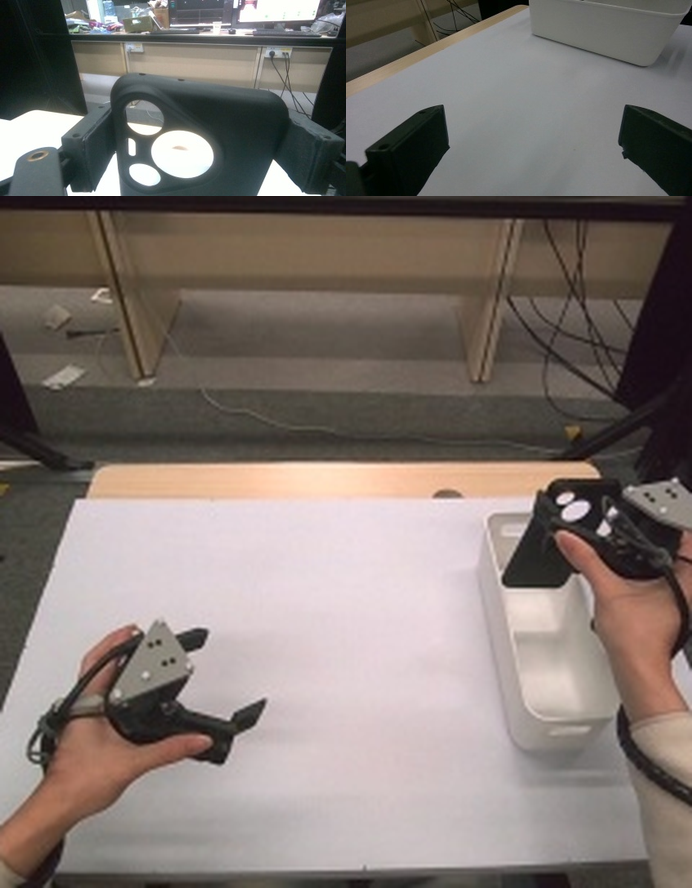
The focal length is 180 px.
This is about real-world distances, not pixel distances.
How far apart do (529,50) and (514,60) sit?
0.048 metres

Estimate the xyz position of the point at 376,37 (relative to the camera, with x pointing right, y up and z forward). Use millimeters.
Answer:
(-1099, 470, 1355)

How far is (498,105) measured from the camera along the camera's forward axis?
0.894 ft

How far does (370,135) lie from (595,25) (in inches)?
15.60

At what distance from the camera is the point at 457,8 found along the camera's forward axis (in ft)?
5.124

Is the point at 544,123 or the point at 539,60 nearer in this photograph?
the point at 544,123

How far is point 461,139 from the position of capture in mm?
231

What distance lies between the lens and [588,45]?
1.162ft

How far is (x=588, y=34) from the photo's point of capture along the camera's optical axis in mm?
340

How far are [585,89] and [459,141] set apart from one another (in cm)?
20.8

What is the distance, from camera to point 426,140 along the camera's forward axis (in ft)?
0.231

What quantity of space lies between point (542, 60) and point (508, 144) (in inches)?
7.97

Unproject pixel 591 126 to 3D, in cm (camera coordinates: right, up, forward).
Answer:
(9.7, -3.8, 23.8)

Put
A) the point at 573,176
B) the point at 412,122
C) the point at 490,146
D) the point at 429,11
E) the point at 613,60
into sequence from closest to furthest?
1. the point at 412,122
2. the point at 573,176
3. the point at 490,146
4. the point at 613,60
5. the point at 429,11

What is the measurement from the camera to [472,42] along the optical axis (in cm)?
43.1

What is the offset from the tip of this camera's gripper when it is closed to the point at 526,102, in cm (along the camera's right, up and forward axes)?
(0.3, 0.1, 16.1)

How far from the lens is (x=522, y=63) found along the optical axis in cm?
35.4

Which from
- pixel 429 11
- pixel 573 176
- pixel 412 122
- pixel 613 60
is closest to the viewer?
pixel 412 122

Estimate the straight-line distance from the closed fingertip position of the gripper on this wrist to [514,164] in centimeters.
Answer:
11.4

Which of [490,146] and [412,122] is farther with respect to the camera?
[490,146]

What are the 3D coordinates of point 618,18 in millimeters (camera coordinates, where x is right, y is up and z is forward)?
(165, 132, 290)

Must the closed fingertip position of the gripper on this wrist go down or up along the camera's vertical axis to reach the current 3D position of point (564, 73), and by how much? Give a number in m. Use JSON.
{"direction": "up", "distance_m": 0.051}

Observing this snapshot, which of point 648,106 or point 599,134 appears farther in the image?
point 648,106

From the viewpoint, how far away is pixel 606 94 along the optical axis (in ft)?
0.922

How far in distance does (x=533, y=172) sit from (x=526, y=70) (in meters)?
0.195

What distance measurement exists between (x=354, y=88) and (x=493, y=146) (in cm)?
32.5

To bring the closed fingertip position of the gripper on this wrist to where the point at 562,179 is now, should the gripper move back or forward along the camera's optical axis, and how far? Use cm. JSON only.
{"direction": "forward", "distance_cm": 7.5}
